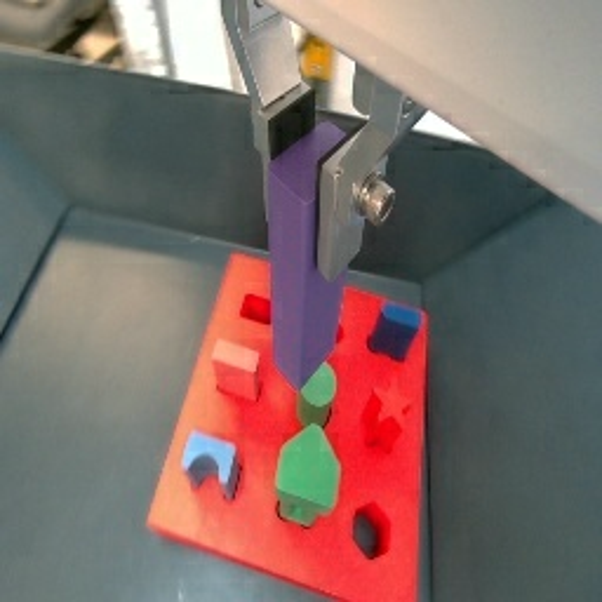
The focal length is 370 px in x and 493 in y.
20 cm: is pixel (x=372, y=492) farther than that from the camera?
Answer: yes
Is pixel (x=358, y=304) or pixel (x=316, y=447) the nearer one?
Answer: Pixel (x=316, y=447) is the nearer one.
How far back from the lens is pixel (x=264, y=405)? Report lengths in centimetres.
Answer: About 35.9 cm.
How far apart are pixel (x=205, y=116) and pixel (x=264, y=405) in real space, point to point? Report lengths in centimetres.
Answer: 25.3 cm or so.
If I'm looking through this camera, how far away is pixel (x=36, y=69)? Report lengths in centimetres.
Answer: Maybe 41.3 cm.
